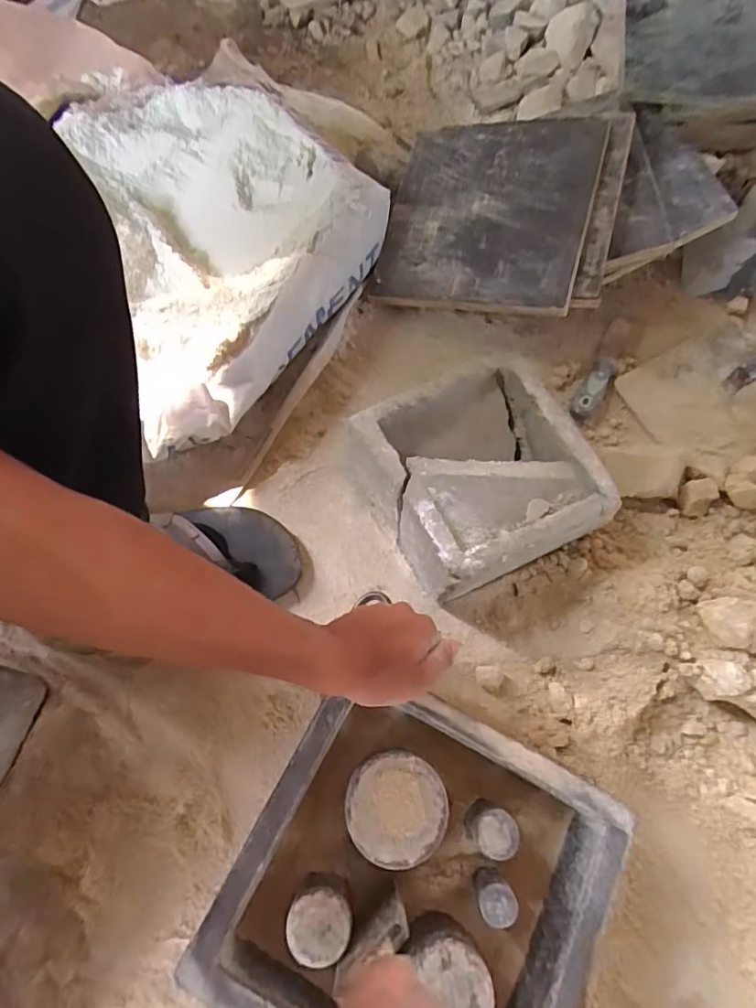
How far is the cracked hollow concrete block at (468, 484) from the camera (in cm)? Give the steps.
Edges: (378, 524), (576, 426)
True size ≈ 23.3 cm
Size in pixels = sqrt((576 - 378)^2 + (524 - 426)^2) = 221 px
Focal length ≈ 540 px
Distance = focal length * true size / size in pixels = 540 * 23.3 / 221 = 56.9 cm
